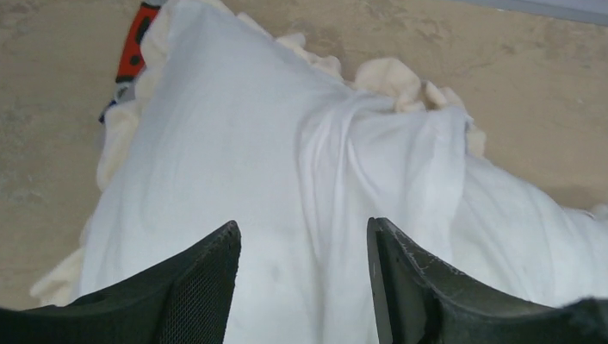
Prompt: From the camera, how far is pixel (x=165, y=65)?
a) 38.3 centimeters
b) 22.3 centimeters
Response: a

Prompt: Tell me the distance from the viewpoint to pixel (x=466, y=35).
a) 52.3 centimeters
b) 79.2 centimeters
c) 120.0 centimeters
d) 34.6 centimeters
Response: a

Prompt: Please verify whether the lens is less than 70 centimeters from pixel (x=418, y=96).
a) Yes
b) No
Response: a

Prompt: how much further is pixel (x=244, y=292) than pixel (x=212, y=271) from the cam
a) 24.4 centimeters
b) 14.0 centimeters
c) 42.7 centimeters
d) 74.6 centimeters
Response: b

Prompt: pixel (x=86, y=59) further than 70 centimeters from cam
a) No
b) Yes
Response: a

